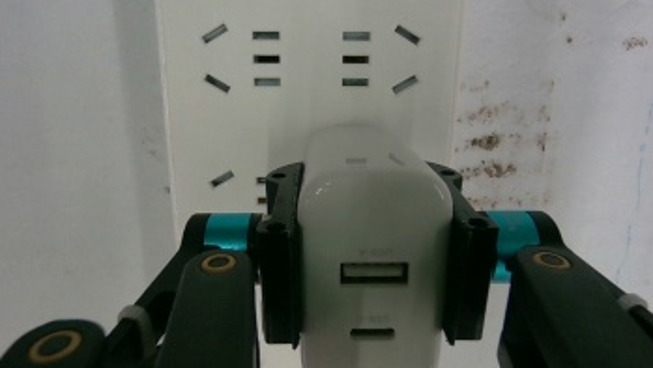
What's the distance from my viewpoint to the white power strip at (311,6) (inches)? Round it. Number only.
4

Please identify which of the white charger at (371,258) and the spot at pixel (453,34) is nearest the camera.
white charger at (371,258)

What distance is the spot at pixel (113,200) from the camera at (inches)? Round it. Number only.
6

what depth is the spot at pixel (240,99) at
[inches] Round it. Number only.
5

